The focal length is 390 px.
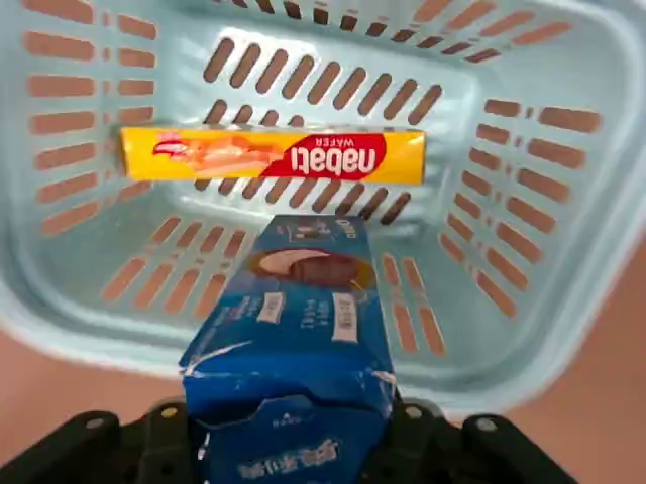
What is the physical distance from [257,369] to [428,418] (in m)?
0.047

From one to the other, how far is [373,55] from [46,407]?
1.739 ft

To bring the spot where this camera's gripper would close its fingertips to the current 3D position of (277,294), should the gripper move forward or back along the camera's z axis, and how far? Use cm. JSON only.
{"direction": "back", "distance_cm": 2.0}

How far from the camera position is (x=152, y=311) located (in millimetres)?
238

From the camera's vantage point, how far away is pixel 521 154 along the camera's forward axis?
25.6 centimetres

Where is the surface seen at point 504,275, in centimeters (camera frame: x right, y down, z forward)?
(11.7, 1.9, 25.5)

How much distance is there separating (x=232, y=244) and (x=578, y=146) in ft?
0.816

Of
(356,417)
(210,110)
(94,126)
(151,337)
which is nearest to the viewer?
(356,417)

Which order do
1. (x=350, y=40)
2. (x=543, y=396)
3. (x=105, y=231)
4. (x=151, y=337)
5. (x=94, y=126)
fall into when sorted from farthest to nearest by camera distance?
(x=543, y=396) → (x=350, y=40) → (x=105, y=231) → (x=94, y=126) → (x=151, y=337)

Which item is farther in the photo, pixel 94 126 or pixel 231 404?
pixel 94 126

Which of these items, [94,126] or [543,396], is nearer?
[94,126]

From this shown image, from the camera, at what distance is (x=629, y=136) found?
181 mm

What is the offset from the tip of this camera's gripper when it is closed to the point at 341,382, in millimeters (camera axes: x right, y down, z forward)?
(13, -16, -56)

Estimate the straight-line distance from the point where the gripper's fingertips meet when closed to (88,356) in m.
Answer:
0.133

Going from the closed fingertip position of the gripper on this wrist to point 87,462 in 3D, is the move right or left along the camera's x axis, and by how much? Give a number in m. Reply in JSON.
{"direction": "left", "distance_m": 0.049}

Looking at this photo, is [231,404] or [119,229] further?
[119,229]

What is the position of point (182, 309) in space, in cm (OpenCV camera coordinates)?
(-8.9, 3.9, 24.5)

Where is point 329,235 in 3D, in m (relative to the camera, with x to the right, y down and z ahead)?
(0.003, -0.006, 0.206)

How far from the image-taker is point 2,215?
19.2 cm

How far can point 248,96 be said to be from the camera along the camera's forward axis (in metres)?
0.328

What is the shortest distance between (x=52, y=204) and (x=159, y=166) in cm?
6.4

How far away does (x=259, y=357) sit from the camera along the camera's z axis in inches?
3.95

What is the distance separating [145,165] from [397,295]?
7.96 inches

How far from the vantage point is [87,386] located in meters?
0.452

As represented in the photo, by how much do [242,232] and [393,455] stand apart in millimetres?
284

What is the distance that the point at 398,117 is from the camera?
0.335 meters

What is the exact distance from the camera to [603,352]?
435 millimetres
